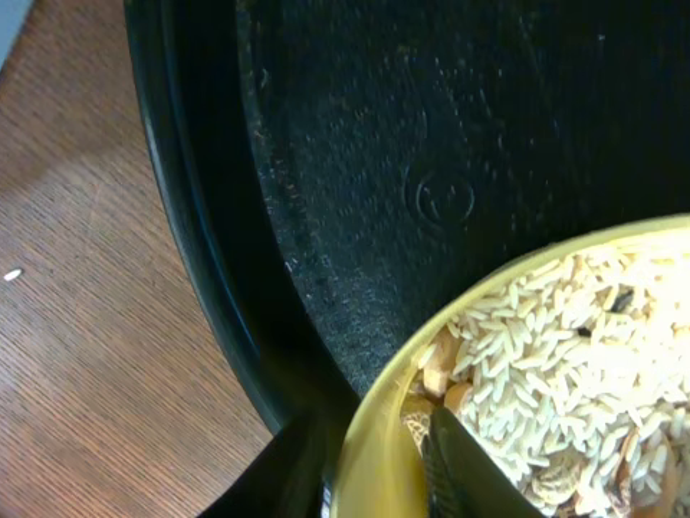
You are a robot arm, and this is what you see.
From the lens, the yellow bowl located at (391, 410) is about 101mm away.
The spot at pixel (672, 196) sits 103mm from the camera.
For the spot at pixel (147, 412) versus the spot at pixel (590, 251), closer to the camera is the spot at pixel (590, 251).
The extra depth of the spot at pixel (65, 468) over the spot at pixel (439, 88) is 59mm.
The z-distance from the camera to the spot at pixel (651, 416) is 98mm.
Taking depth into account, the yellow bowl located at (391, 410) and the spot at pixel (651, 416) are 57mm apart.
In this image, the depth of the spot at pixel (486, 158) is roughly 110mm.
